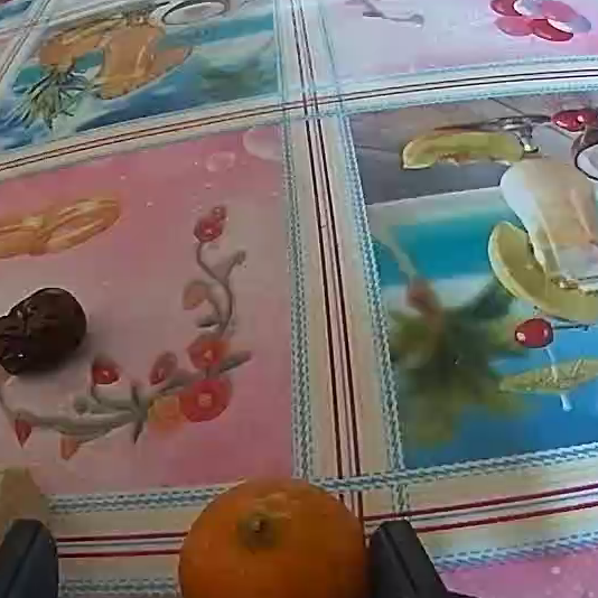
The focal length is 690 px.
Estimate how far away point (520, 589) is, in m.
0.113
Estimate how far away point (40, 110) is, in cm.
26.7
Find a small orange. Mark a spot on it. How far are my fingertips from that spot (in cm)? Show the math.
Where the fingertips would meet: pixel (217, 545), depth: about 12.9 cm
Small orange: pixel (272, 570), depth: about 10.3 cm
Ahead = object depth - fingertip depth = 10.3 - 12.9 = -2.6 cm
Right of the fingertips: about 0.8 cm
Down from the fingertips: about -0.3 cm
Straight-line distance = sqrt(ahead^2 + right^2 + down^2) = sqrt((-2.6)^2 + 0.8^2 + (-0.3)^2) = 2.7 cm
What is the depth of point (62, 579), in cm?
13.9
